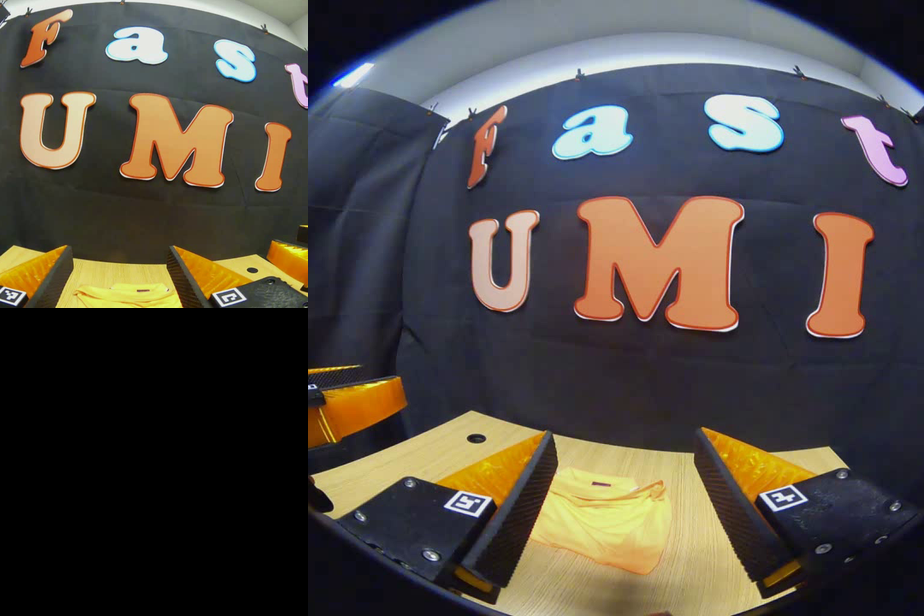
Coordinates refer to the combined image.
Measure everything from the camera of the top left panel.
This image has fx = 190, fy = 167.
Estimate the camera's range to the surface at (x=3, y=81). Answer: 553 millimeters from the camera.
From the camera's point of view, is the surface at (x=107, y=280) more than 800 millimeters away? Write 1 for yes and 0 for no. Answer: 0
the depth at the surface at (x=283, y=136)? Answer: Estimated at 699 millimeters.
I need to know: is the surface at (x=193, y=178) over 300 millimeters from the camera? Write 1 for yes and 0 for no. Answer: 1
Please determine how far apart the surface at (x=107, y=280) and the surface at (x=3, y=81) are. Answer: Looks like 973 millimeters.
From this vantage point, how far off is the surface at (x=98, y=230)? Answer: It's about 610 millimeters away.
